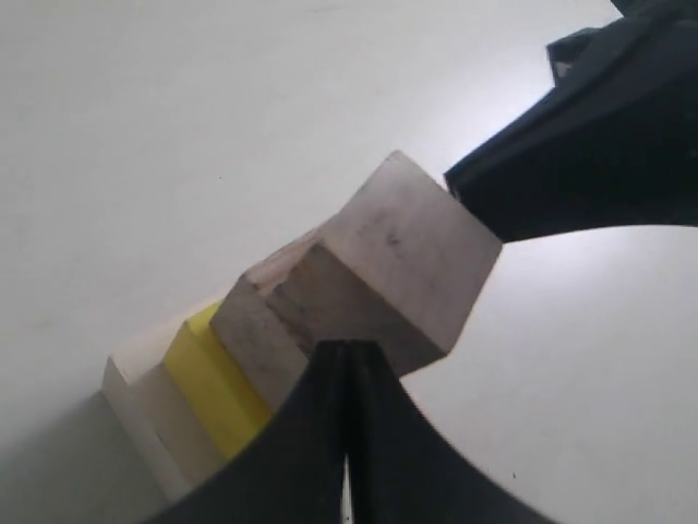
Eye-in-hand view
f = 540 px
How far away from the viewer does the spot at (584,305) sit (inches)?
about 19 inches

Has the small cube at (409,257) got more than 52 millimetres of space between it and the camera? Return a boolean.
true

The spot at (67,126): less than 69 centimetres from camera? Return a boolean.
true

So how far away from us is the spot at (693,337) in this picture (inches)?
about 21 inches

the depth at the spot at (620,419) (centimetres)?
about 45 centimetres

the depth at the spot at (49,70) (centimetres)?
about 37 centimetres

